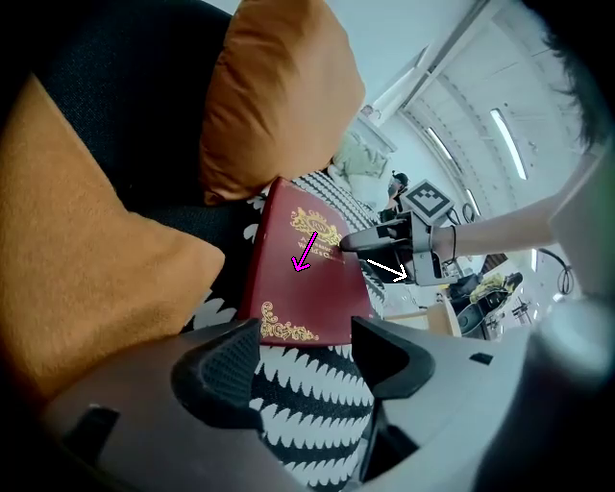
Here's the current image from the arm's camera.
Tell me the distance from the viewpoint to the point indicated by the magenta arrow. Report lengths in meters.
0.167
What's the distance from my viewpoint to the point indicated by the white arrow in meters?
0.217
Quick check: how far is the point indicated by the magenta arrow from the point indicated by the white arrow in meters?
0.185
